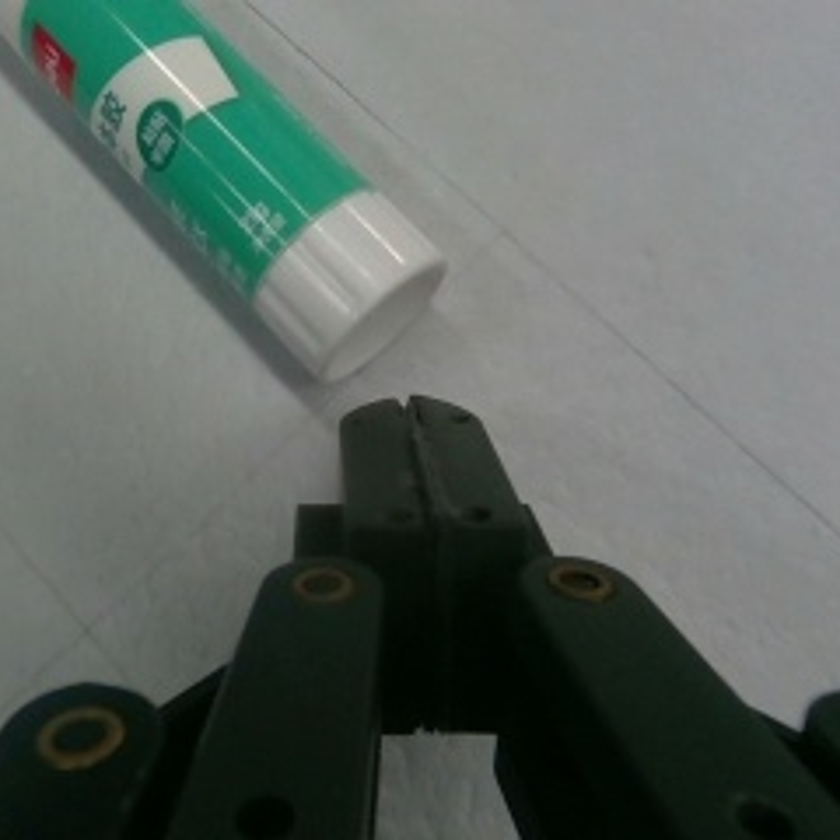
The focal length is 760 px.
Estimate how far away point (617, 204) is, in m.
0.124
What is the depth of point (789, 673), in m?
0.111
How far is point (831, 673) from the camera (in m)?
0.110
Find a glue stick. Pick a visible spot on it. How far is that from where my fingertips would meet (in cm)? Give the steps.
Where the fingertips would meet: at (394, 463), depth ≈ 11.2 cm
Glue stick: at (208, 166), depth ≈ 10.5 cm
Forward = object depth - fingertip depth = 10.5 - 11.2 = -0.7 cm
Right of the fingertips ≈ -2.6 cm
Down from the fingertips ≈ -4.1 cm
Distance = √(forward² + right² + down²) = √((-0.7)² + (-2.6)² + (-4.1)²) = 4.9 cm
